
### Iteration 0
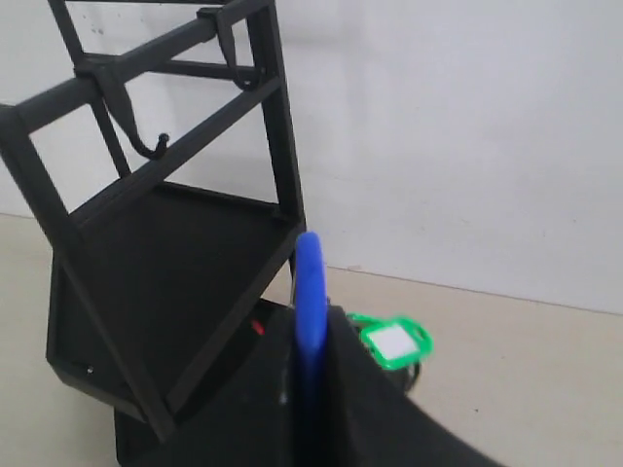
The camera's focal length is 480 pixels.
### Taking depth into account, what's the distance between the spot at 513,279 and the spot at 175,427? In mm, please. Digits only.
416

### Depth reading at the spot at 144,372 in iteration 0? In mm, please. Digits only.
300


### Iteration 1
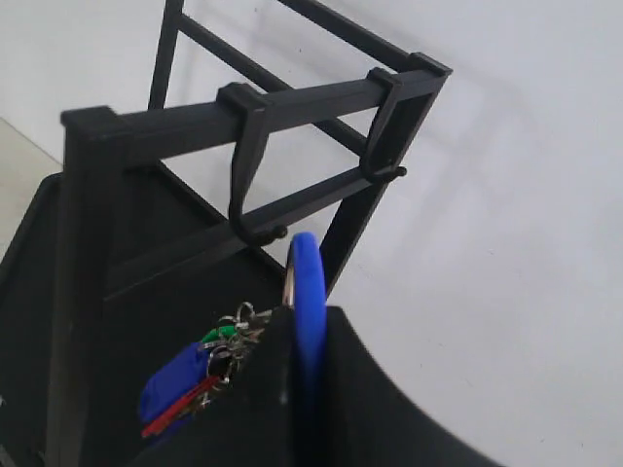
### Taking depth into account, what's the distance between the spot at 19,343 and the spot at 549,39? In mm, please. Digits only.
400

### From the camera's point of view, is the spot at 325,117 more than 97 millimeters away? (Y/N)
Y.

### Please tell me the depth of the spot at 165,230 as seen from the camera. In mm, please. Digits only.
411

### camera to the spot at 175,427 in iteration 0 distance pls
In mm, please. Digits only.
336

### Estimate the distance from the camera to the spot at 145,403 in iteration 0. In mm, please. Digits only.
308


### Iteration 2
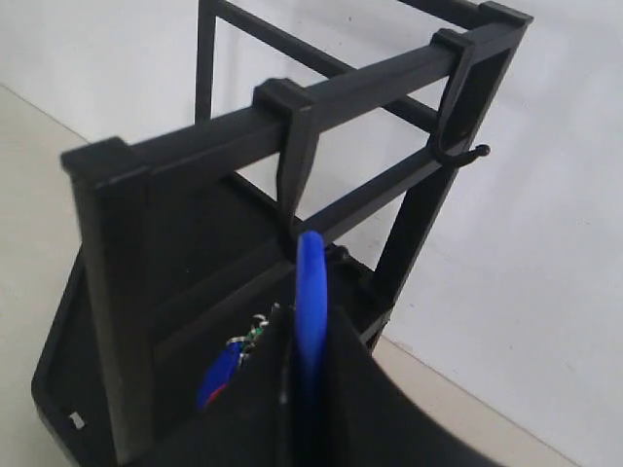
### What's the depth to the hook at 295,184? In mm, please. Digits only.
134

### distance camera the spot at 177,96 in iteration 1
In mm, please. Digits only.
537

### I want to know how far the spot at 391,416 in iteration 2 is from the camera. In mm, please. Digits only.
72

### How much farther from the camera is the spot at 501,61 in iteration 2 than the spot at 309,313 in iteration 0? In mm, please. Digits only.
128

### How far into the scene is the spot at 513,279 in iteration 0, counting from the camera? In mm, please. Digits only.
572

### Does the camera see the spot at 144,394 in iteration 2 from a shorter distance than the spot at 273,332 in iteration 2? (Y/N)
N.

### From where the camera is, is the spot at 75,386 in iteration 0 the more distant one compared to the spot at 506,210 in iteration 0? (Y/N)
N.

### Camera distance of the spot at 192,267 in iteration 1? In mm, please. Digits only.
181

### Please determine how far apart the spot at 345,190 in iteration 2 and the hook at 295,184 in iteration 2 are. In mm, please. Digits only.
361

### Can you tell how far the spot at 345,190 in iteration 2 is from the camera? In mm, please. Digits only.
492

